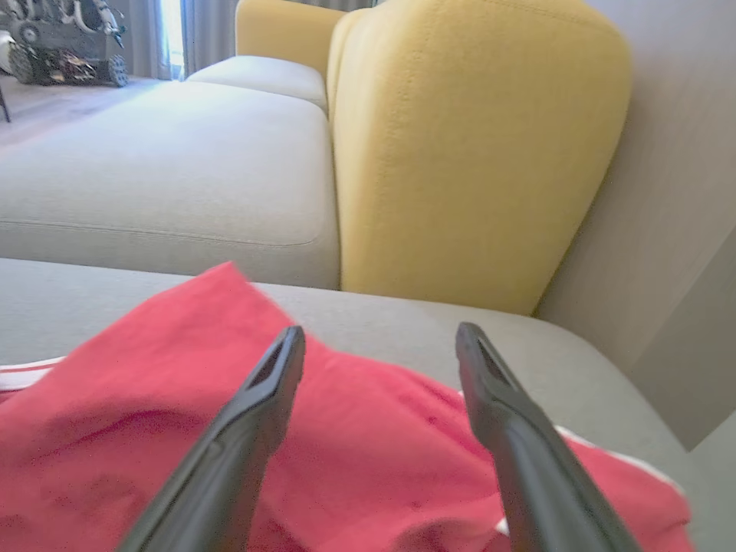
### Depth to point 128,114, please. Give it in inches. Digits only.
34.1

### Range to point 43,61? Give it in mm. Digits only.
2534

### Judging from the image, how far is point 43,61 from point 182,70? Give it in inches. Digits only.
38.4

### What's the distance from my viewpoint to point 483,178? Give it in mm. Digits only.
455

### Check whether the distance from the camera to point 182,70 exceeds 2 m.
Yep

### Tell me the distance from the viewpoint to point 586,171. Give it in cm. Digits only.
46.4

